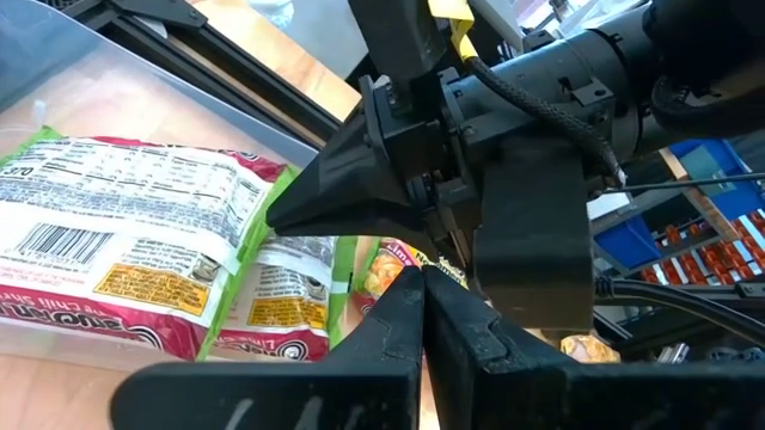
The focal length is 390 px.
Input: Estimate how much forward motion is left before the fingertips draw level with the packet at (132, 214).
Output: 2.6 inches
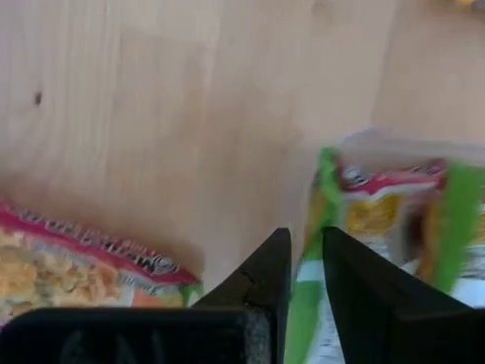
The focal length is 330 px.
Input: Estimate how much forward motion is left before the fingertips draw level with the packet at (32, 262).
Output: 1.0 inches
